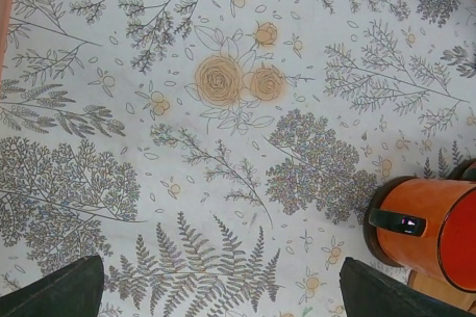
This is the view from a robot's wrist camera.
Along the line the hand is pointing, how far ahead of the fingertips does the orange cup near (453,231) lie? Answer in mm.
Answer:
Approx. 157 millimetres.
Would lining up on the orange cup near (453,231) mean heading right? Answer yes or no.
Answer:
Yes.
